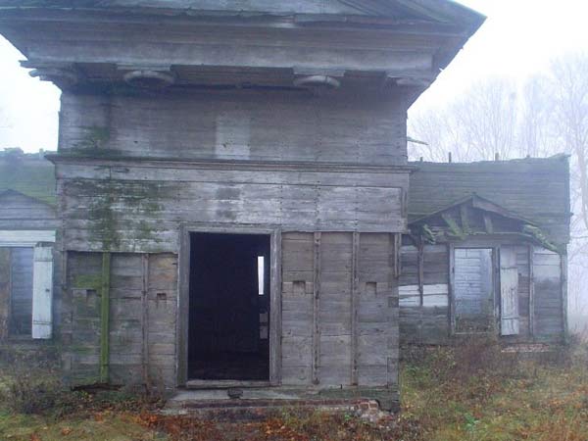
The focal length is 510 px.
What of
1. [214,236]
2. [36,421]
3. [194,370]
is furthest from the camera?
[214,236]

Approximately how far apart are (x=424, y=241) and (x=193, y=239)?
553 centimetres

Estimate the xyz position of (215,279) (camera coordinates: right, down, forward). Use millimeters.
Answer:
(-1949, 1465, 12547)

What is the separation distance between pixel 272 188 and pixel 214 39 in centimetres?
215

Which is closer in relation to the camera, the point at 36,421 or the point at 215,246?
the point at 36,421

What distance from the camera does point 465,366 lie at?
1027cm

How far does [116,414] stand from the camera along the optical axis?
661 cm

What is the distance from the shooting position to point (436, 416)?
746cm

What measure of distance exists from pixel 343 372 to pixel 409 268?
5575 millimetres

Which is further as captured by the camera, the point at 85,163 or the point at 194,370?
the point at 194,370

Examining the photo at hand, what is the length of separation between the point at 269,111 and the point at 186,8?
1803 mm

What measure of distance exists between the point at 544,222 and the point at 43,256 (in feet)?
40.6

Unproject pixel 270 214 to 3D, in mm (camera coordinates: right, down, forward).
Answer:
(-329, -91, 7250)

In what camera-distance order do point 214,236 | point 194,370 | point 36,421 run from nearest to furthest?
point 36,421 < point 194,370 < point 214,236

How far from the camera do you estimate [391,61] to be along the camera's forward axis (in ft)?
22.8

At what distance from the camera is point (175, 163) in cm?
719

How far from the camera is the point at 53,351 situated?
11016 mm

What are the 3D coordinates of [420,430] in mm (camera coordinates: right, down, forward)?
(1694, 2805, 6777)

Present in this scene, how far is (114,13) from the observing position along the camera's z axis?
6371 millimetres

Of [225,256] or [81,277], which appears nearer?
[81,277]

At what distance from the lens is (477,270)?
17.1 meters

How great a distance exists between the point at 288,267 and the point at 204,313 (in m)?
5.68

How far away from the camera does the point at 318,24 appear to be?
656 centimetres
